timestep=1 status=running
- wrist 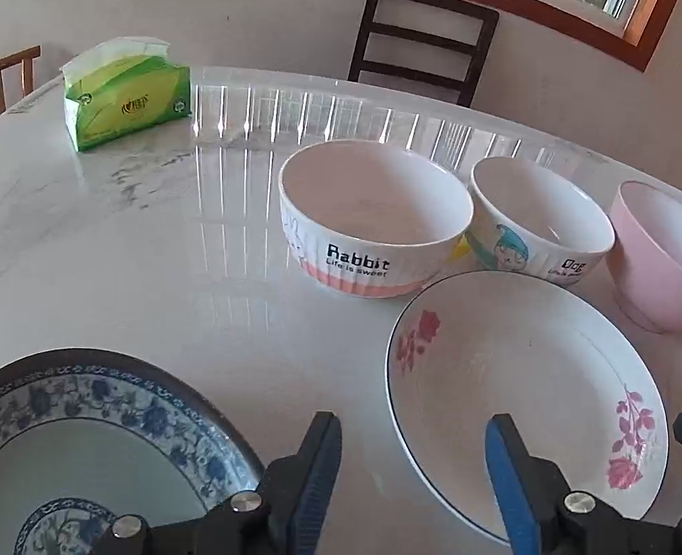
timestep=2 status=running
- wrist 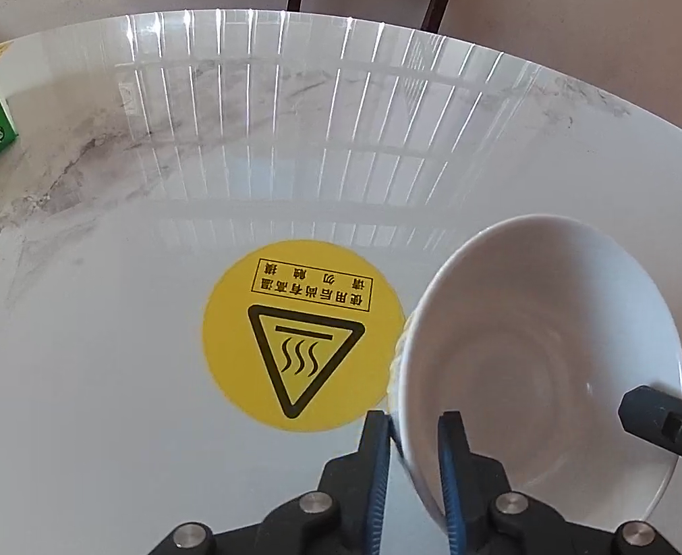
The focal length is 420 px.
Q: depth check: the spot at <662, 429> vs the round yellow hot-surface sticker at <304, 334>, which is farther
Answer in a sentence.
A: Out of the spot at <662, 429> and the round yellow hot-surface sticker at <304, 334>, the one further from the camera is the round yellow hot-surface sticker at <304, 334>.
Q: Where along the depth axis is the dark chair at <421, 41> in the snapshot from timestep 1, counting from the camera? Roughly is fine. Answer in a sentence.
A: From where the picture was taken, the dark chair at <421, 41> in the snapshot from timestep 1 is about 95 cm away.
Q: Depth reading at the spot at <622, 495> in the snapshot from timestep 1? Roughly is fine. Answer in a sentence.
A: Measured from the camera, the spot at <622, 495> in the snapshot from timestep 1 is 16 cm away.
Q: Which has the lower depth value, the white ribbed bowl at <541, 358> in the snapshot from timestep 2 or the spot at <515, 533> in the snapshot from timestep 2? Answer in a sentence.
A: Looking at the white ribbed bowl at <541, 358> in the snapshot from timestep 2 and the spot at <515, 533> in the snapshot from timestep 2, the camera sits closer to the spot at <515, 533> in the snapshot from timestep 2.
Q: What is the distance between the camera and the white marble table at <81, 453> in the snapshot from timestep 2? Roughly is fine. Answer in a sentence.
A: The camera is separated from the white marble table at <81, 453> in the snapshot from timestep 2 by 15 cm.
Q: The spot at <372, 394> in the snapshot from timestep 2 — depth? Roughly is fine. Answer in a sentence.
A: The camera depth at the spot at <372, 394> in the snapshot from timestep 2 is 18 cm.
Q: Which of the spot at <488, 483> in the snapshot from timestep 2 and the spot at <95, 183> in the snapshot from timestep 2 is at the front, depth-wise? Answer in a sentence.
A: Of the spot at <488, 483> in the snapshot from timestep 2 and the spot at <95, 183> in the snapshot from timestep 2, the one in front from the camera's view is the spot at <488, 483> in the snapshot from timestep 2.
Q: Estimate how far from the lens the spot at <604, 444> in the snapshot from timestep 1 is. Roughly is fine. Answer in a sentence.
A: The camera's distance to the spot at <604, 444> in the snapshot from timestep 1 comes out to 19 cm.
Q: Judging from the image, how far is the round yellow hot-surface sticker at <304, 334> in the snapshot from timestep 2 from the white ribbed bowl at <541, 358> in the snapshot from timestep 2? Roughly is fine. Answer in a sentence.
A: The direct distance between the round yellow hot-surface sticker at <304, 334> in the snapshot from timestep 2 and the white ribbed bowl at <541, 358> in the snapshot from timestep 2 works out to 11 cm.
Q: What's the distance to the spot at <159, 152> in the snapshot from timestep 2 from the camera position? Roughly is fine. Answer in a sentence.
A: Relative to the camera, the spot at <159, 152> in the snapshot from timestep 2 sits at a depth of 24 cm.
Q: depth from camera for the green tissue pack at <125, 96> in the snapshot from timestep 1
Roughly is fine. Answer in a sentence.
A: Along the camera's viewing axis, the green tissue pack at <125, 96> in the snapshot from timestep 1 is 35 cm out.
